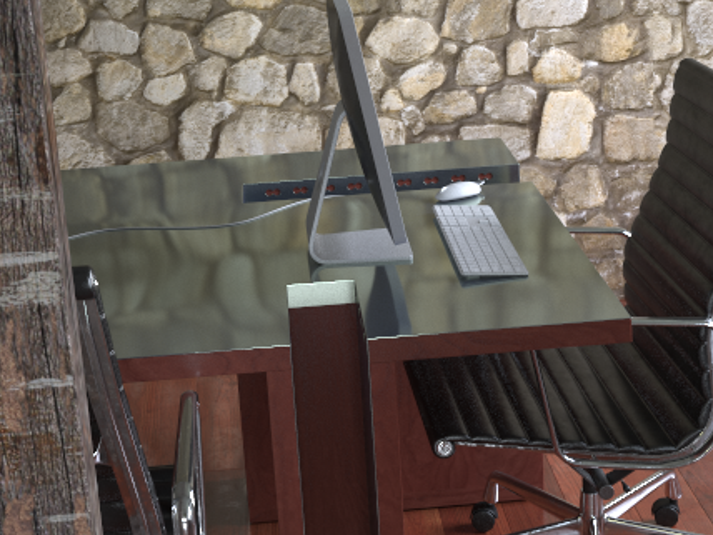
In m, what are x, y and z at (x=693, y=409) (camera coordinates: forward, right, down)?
(2.62, 0.60, 0.25)

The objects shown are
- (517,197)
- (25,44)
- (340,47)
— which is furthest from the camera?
(517,197)

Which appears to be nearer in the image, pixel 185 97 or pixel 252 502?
pixel 252 502

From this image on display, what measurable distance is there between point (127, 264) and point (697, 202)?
3.49 feet

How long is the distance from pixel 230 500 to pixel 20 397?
6.56ft

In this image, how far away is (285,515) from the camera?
2409 mm

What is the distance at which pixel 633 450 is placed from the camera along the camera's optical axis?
8.50 feet

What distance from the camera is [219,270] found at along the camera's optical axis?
8.87 ft

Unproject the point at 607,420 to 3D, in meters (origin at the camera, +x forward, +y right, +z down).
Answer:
(2.69, 0.45, 0.28)

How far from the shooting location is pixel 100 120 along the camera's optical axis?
170 inches

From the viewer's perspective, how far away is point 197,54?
4.27 metres

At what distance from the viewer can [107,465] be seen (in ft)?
6.37

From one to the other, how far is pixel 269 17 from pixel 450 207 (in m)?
1.49

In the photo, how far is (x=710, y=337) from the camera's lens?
257 cm

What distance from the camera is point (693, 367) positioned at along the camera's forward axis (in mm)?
2616

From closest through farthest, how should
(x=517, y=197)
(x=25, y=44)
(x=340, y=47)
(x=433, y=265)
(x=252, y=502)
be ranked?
(x=25, y=44)
(x=340, y=47)
(x=433, y=265)
(x=517, y=197)
(x=252, y=502)

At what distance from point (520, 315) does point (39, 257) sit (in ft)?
3.62

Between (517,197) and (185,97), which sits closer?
(517,197)

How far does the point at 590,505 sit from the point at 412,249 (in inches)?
24.6

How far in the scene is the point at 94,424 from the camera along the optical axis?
1.92 metres

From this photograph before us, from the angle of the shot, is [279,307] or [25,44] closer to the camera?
[25,44]

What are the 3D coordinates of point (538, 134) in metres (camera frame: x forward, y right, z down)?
(4.41, 0.55, -0.40)

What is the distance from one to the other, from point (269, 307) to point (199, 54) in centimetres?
193
